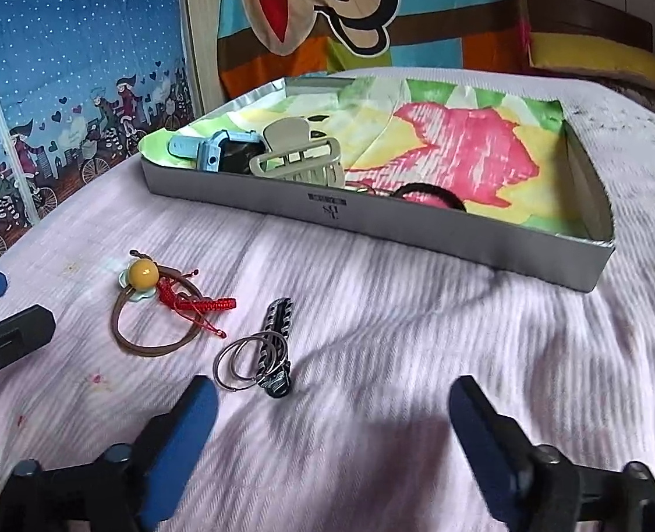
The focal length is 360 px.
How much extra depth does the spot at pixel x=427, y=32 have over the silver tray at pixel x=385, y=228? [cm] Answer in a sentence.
Subtracting the depth of the silver tray at pixel x=385, y=228 from that of the spot at pixel x=427, y=32 gives 98.9 centimeters.

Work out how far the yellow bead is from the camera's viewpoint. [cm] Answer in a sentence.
The range from the camera to the yellow bead is 18.0 centimeters.

